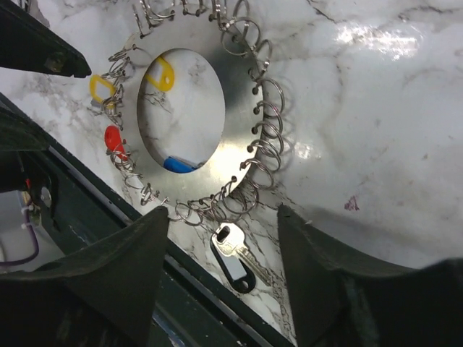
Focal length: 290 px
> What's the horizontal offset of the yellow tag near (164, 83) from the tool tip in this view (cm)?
4.5 cm left
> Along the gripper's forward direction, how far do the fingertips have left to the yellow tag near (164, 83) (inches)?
4.4 in
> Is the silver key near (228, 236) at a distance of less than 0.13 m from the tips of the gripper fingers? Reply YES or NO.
YES
